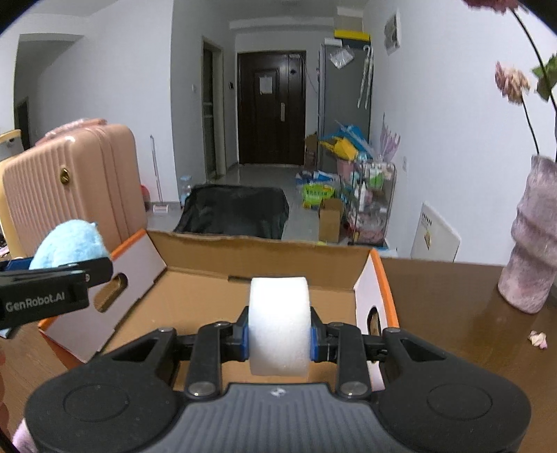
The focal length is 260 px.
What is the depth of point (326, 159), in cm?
263.9
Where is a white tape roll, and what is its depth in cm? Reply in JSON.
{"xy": [279, 320], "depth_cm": 11.1}
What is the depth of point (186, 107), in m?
2.425
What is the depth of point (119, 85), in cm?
196.0
